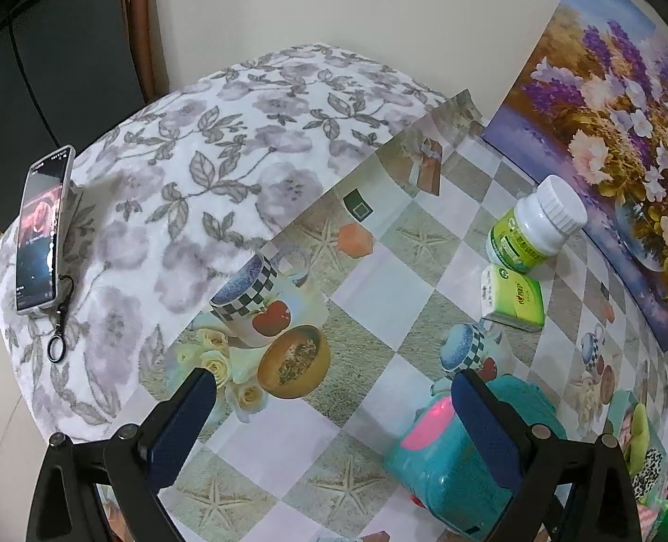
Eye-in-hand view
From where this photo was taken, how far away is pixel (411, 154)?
Around 28.1cm
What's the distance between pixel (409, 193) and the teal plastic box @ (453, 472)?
Around 23.6cm
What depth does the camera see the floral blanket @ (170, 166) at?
Around 24.8cm
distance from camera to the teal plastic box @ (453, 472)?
Around 9.1cm
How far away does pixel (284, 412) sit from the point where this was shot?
Around 16.3cm
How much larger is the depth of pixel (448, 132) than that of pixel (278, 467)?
Around 18.2cm
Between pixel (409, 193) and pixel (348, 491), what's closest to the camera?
Pixel (348, 491)
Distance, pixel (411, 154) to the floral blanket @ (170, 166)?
Around 25.3cm
